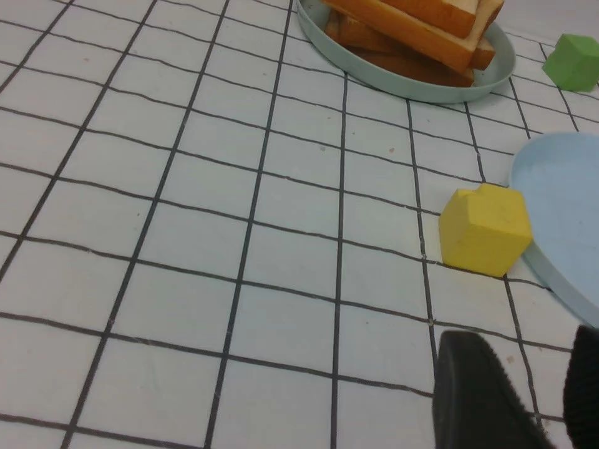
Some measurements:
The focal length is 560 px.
Measured in 3D, the distance from point column 89, row 23 to point column 360, row 260 is 25.0 cm.
Measured point to point, point column 378, row 228 and point column 435, row 94 are 14.9 cm apart.
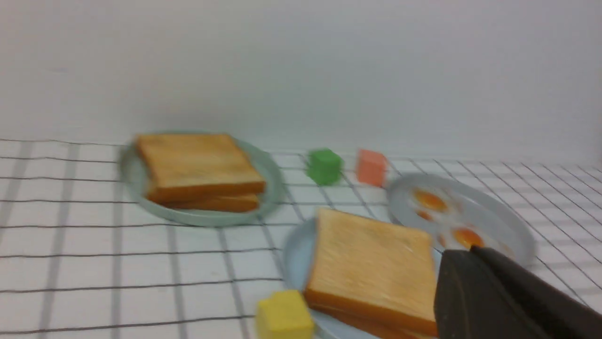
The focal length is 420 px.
Measured in 3D, the distance from point column 224, row 302 to point column 253, row 63 is 32.4 cm.
Measured point to point, point column 329, row 314 and point column 510, row 95 are 54.5 cm apart.
